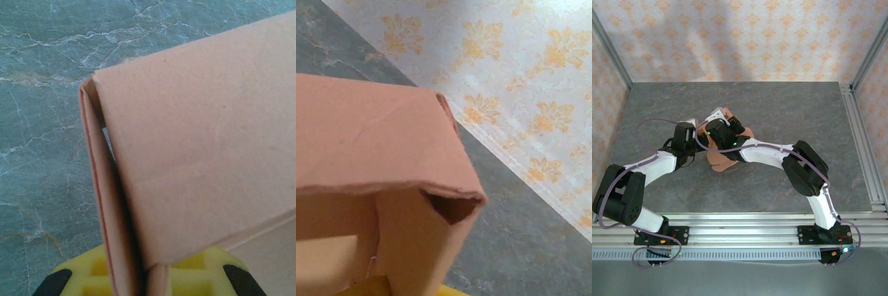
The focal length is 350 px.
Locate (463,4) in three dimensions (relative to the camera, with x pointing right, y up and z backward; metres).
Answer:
(0.020, 0.156, -0.389)

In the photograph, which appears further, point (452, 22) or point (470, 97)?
point (470, 97)

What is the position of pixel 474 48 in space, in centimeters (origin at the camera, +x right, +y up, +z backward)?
(3.5, 11.6, -42.1)

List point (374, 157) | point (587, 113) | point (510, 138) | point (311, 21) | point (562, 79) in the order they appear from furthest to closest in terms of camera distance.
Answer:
point (510, 138)
point (587, 113)
point (562, 79)
point (311, 21)
point (374, 157)

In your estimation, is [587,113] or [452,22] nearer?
[452,22]

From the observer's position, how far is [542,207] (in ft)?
1.830

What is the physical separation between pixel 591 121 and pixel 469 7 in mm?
217

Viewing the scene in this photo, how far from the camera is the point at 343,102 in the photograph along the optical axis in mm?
70

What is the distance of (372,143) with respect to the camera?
61 mm

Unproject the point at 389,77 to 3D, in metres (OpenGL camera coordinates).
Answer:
(-0.066, 0.084, -0.417)

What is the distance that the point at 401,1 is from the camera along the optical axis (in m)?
0.391

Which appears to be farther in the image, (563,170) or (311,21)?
(563,170)

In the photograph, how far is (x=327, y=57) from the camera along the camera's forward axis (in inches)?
13.77

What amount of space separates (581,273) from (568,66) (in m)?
0.315

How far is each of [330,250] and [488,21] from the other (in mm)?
352

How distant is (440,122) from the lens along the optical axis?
0.241 ft

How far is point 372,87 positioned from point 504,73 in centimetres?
38.0

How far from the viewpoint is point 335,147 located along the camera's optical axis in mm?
58

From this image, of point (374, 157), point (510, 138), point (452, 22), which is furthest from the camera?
point (510, 138)

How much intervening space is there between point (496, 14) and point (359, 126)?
0.365 metres

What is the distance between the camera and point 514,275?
1.327 feet

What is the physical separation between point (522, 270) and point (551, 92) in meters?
0.221

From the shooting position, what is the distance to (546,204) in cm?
57.4
